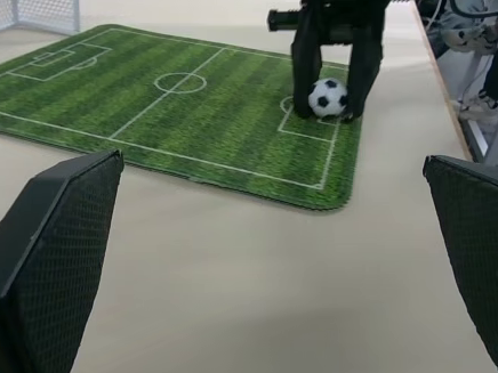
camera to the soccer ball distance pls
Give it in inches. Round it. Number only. 10
